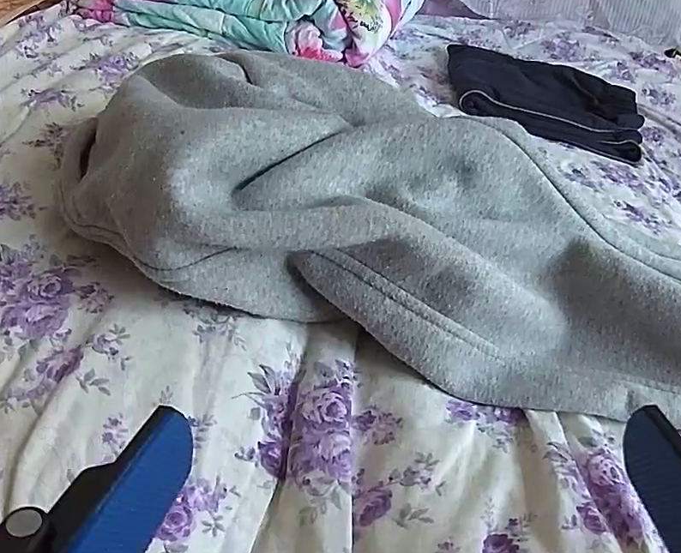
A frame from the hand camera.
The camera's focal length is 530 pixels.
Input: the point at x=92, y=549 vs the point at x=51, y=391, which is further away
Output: Probably the point at x=51, y=391.
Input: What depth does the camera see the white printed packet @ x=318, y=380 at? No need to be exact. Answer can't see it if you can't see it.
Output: can't see it
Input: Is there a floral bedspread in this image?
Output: yes
